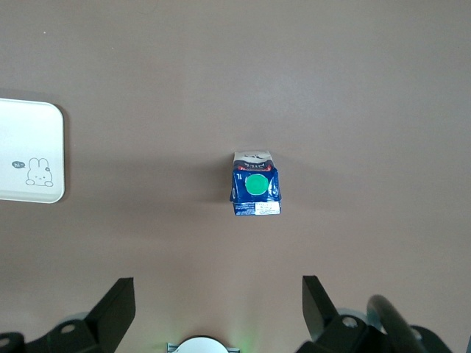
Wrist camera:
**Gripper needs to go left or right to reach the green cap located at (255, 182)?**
I'd say right.

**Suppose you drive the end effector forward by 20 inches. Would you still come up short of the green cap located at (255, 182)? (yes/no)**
No.

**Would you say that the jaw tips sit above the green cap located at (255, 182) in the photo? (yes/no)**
No.

